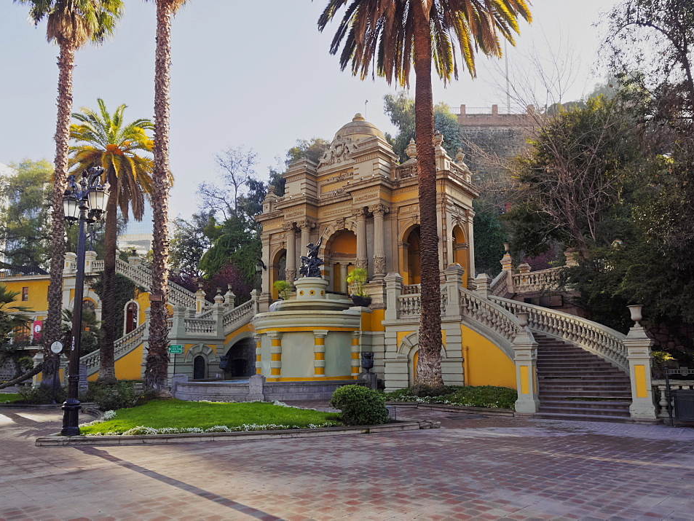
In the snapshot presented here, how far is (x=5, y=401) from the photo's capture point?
22.2m

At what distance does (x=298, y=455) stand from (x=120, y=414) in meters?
7.58

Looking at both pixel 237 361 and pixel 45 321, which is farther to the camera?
pixel 237 361

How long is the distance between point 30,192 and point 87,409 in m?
42.6

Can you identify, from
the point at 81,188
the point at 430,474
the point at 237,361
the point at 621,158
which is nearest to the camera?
the point at 430,474

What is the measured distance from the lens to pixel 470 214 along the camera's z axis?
2906 cm

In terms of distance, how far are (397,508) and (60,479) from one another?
15.5ft

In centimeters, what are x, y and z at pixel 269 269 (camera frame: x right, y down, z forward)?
(-461, 52, 3202)

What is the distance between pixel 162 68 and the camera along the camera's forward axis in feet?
63.3

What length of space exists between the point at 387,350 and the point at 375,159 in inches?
438

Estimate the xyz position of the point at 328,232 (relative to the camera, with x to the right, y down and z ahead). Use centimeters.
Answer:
(-105, -159, 2992)

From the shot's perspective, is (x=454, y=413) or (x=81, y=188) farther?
(x=454, y=413)

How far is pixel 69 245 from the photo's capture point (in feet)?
162

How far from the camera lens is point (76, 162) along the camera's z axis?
27937 millimetres

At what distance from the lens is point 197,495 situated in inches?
246

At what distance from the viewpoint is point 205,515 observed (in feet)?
17.7

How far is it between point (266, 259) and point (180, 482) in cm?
2586

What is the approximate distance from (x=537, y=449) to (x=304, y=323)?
13519mm

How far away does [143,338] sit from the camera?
2846 cm

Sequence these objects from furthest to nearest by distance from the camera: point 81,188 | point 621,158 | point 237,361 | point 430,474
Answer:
point 237,361 → point 621,158 → point 81,188 → point 430,474

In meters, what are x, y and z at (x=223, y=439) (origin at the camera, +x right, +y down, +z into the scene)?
(-2.49, 3.63, 10.86)

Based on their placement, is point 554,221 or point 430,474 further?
point 554,221

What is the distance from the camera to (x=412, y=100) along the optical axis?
2219 inches
